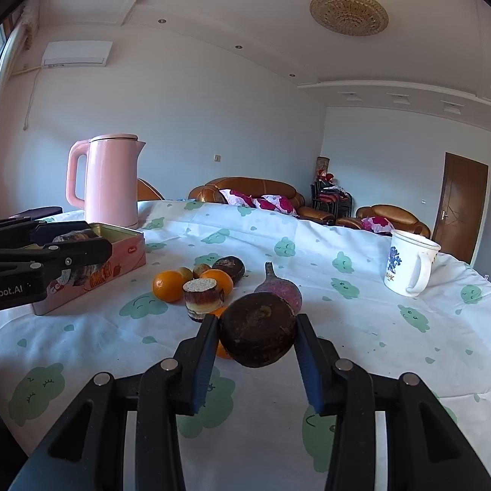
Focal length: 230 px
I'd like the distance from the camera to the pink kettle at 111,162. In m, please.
0.396 metres

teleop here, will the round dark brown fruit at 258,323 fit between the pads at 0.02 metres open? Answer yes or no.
no

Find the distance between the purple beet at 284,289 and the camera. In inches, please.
8.5 inches

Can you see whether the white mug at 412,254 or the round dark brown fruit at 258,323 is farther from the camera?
the white mug

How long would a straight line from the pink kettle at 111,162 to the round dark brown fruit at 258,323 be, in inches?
19.1 inches

